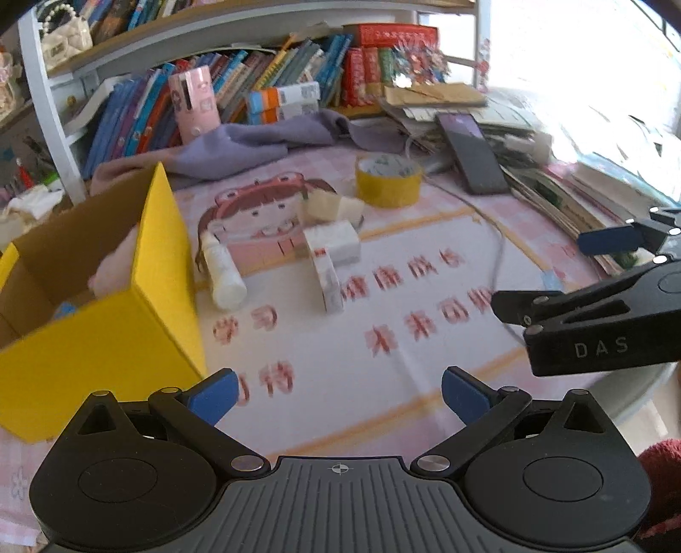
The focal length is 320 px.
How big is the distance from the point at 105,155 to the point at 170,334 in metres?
0.615

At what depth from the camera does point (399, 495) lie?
0.050 m

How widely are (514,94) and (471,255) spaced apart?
2.848 feet

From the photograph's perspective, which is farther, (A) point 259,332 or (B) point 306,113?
(B) point 306,113

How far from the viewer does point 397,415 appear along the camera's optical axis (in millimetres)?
206

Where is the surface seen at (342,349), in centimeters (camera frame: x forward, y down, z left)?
(24.7, 4.3, 0.0)

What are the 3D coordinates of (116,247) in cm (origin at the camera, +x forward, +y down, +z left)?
(29.9, -5.4, 26.3)

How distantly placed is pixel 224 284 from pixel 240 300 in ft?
0.076

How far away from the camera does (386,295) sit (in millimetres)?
285

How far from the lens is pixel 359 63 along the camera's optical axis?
22.47 inches

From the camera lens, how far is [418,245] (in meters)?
0.331

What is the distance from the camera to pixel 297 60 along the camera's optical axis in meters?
0.523

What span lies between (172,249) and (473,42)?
753 mm

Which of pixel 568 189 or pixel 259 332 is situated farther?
pixel 568 189

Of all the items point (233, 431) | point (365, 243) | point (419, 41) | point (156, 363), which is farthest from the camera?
point (419, 41)

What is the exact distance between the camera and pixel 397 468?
0.189ft

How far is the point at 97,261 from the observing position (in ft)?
0.973

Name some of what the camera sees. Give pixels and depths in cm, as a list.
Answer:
- small white carton (327, 279): 25.9 cm
- cream block (332, 206): 32.1 cm
- white charger block (334, 242): 30.1 cm
- yellow cardboard box (106, 323): 14.4 cm
- yellow tape roll (388, 181): 36.0 cm
- white bottle (224, 272): 27.3 cm
